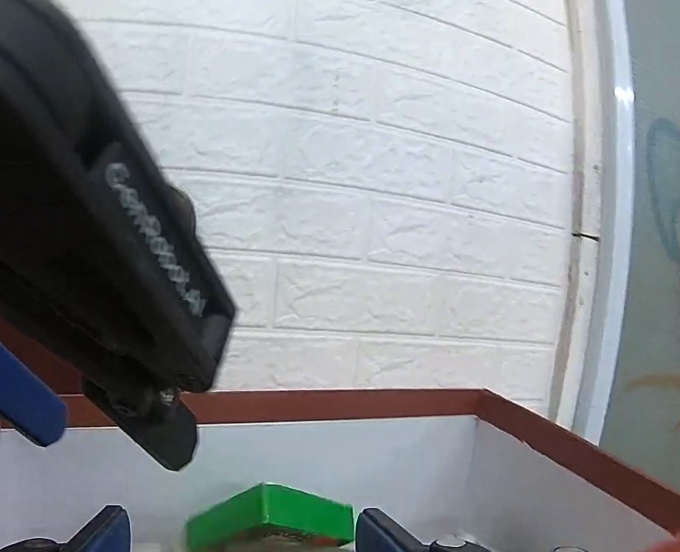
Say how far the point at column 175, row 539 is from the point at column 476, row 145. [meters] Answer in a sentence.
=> I'd say 0.516 metres.
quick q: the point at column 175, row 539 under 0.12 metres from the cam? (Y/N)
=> N.
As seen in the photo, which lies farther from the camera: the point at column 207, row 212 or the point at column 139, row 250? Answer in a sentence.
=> The point at column 207, row 212, it's more distant.
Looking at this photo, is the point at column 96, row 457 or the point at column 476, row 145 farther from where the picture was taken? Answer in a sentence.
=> It's the point at column 476, row 145.
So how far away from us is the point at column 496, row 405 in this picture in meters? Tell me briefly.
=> Roughly 0.302 metres.
